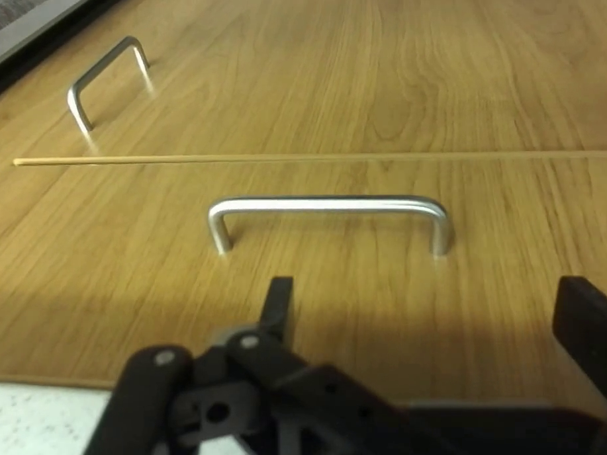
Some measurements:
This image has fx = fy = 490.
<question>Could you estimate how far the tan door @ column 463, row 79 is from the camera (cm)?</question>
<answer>34.2 cm</answer>
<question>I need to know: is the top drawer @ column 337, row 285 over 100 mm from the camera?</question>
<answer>Yes</answer>
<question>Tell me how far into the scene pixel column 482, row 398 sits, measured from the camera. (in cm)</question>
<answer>16.6 cm</answer>
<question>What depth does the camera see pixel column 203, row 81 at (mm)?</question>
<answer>402 mm</answer>
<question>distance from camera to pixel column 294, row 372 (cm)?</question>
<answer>10.0 cm</answer>
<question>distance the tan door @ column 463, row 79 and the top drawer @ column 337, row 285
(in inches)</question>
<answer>8.2 in</answer>
